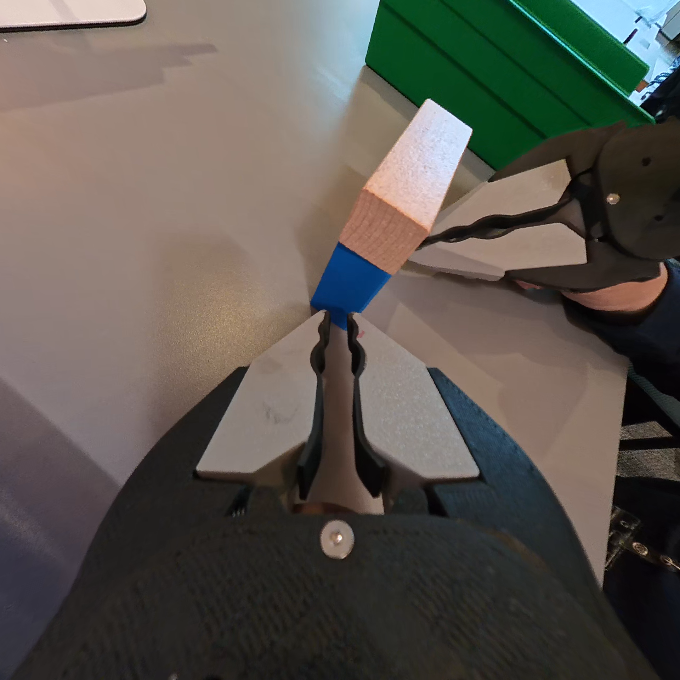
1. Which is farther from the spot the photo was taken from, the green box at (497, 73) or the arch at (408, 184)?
I'd go with the green box.
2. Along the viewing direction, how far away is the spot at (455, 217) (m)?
Estimated at 0.175 metres.
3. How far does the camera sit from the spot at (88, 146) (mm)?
It's roughly 171 millimetres from the lens.
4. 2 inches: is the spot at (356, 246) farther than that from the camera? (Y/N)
Y.
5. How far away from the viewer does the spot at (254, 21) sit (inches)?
I'd estimate 11.2 inches.
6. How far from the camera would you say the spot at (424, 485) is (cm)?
Depth: 6.3 centimetres.
